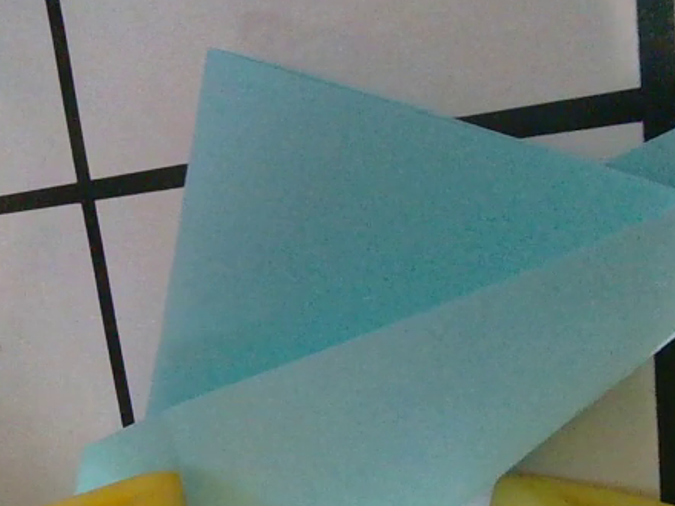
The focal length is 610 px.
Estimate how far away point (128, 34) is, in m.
0.107
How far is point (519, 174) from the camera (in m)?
0.077
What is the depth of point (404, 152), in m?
0.084
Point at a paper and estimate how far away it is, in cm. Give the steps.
Location: (410, 287)
Edge pixels: (225, 53), (539, 442)
Apparent size = sqrt((539 - 225)^2 + (442 - 53)^2) = 500 px
Physical size ≈ 7.5 cm
Depth = focal length * physical size / apparent size = 610 * 7.5 / 500 = 9.2 cm
